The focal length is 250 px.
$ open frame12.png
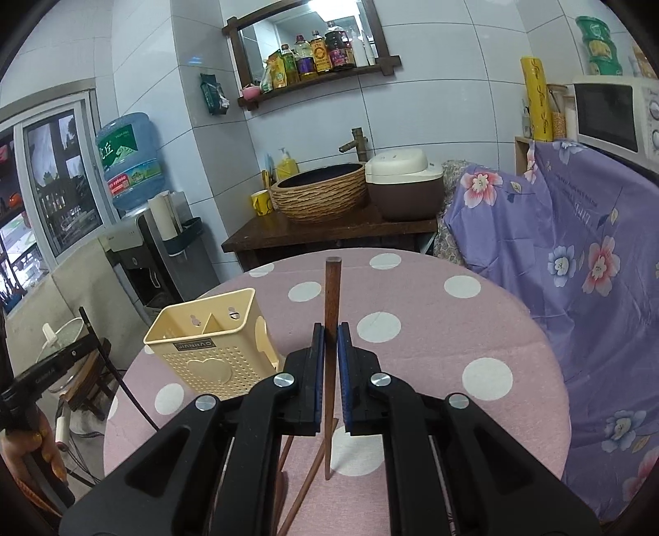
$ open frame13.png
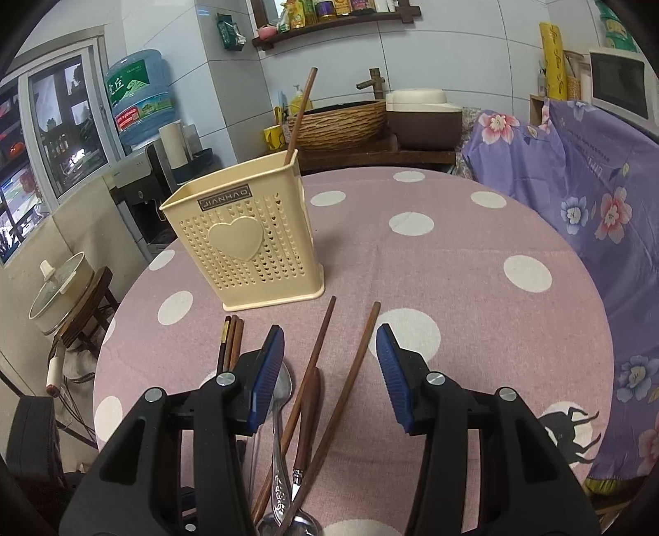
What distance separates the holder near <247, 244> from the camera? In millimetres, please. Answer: It's 243 mm away.
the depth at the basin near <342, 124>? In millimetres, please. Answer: About 721 mm.
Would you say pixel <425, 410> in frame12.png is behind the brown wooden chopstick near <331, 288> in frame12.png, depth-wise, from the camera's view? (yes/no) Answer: no
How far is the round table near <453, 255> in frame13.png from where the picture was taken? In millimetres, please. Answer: Close to 303 mm.
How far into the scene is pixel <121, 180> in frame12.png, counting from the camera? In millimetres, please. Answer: Estimated at 686 mm.
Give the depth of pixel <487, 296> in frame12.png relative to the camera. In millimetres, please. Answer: It's roughly 385 mm from the lens.
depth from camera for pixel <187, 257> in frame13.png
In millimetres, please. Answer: About 444 mm.
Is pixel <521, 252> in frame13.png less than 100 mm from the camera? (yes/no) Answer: no
